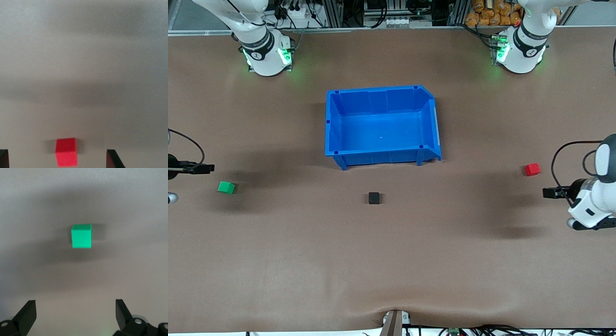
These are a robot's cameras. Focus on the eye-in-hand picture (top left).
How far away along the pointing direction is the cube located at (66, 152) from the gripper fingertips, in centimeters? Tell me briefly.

Roughly 10.4 centimeters ahead of the tips.

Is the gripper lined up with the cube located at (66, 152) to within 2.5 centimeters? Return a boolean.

False

